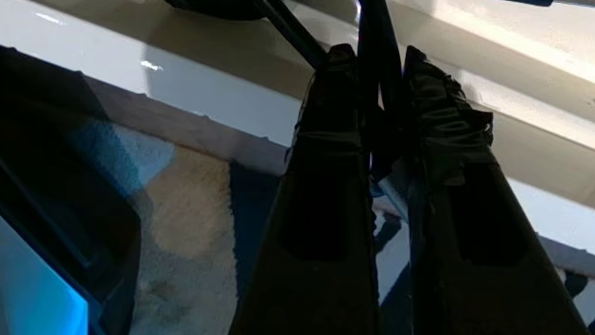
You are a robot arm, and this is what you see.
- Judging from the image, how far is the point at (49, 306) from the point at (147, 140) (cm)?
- ~24.3 cm
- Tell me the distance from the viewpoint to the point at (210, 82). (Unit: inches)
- ~7.9 in
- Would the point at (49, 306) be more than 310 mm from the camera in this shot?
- Yes
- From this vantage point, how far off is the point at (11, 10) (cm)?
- ~19.0 cm
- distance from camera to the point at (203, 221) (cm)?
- ~74.8 cm
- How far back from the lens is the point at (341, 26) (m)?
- ~0.237 m
